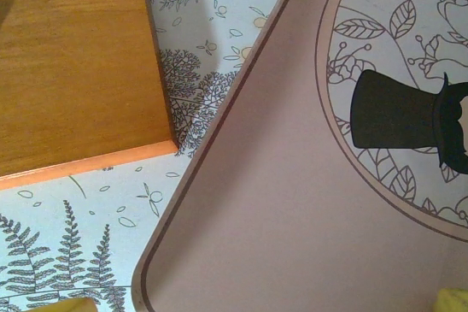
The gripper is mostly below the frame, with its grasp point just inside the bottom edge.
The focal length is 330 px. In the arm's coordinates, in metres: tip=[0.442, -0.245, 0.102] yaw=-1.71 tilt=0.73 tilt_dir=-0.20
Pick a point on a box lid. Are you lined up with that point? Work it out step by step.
Box lid: pixel (306, 240)
Spot straight below the gripper: (263, 311)
Offset right in the picture ≈ 0.013 m
Offset up in the picture ≈ 0.019 m
Picture right, in the arm's axes = (cos(yaw), sin(yaw)) = (cos(-1.71), sin(-1.71)) = (-0.139, -0.990)
Picture up, in the arm's axes = (-sin(yaw), cos(yaw)) = (0.990, -0.139)
Move = offset right × picture right + offset up × picture up = 0.013 × (-0.139, -0.990) + 0.019 × (0.990, -0.139) = (0.017, -0.016) m
New position = tip + move = (0.442, -0.245) + (0.017, -0.016) = (0.459, -0.261) m
Distance to move = √(0.017² + (-0.016)²) = 0.023 m
Lined up (within 0.02 m)? 0.023 ≥ 0.02, so no
